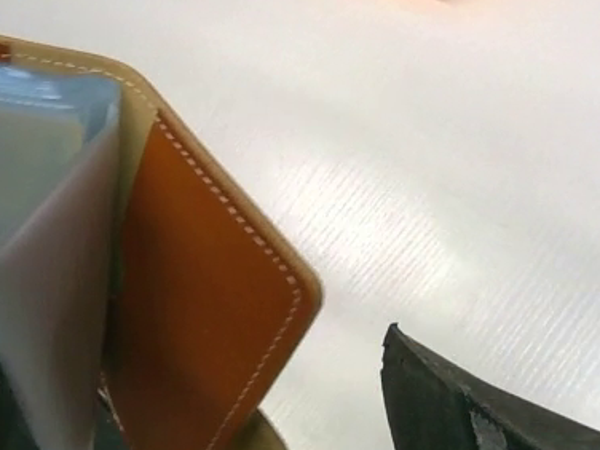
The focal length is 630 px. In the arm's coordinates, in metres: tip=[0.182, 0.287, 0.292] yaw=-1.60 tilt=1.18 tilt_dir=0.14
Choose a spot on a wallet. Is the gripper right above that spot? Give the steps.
Wallet: pixel (213, 307)
Spot straight below the gripper: (200, 352)
Offset right in the image ≈ 0.010 m
Offset up in the image ≈ 0.008 m
Image right, in the arm's axes = (cos(yaw), sin(yaw)) = (cos(-1.60), sin(-1.60)) = (-0.029, -1.000)
Image up, in the arm's axes = (-sin(yaw), cos(yaw)) = (1.000, -0.029)
Move = offset right × image right + offset up × image up = 0.010 × (-0.029, -1.000) + 0.008 × (1.000, -0.029) = (0.008, -0.010) m
New position = tip + move = (0.182, 0.287) + (0.008, -0.010) = (0.190, 0.277) m
Distance to move = √(0.008² + (-0.010)²) = 0.013 m
Lined up (within 0.02 m)? 0.013 < 0.02, so yes
